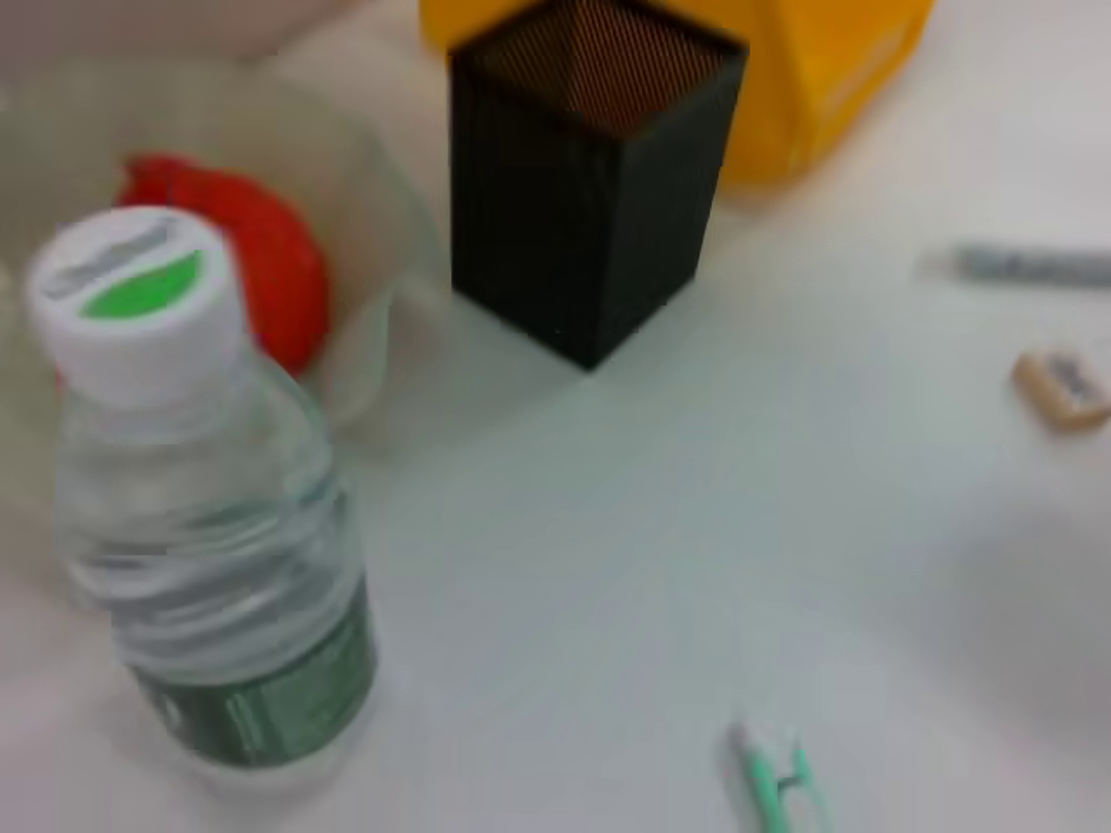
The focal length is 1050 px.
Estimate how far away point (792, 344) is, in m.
0.438
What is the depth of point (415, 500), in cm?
37.4
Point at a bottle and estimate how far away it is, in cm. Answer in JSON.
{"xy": [205, 524], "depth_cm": 20.7}
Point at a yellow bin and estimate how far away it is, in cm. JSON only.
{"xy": [823, 52], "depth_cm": 53.0}
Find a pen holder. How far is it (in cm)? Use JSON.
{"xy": [545, 113], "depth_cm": 33.7}
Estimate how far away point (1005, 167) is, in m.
0.531
